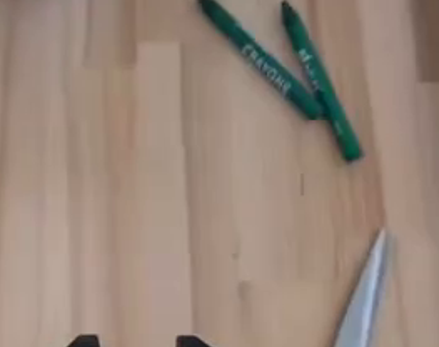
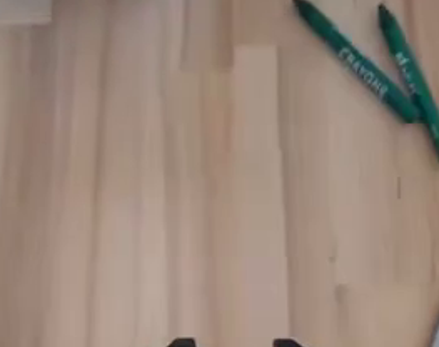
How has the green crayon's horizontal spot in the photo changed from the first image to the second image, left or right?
Right
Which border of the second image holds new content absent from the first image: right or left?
Left
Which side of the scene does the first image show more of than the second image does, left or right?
Right
